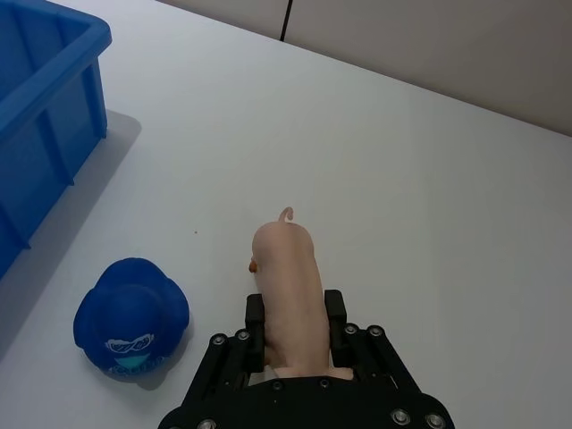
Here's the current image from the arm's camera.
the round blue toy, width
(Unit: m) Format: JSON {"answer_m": 0.045}
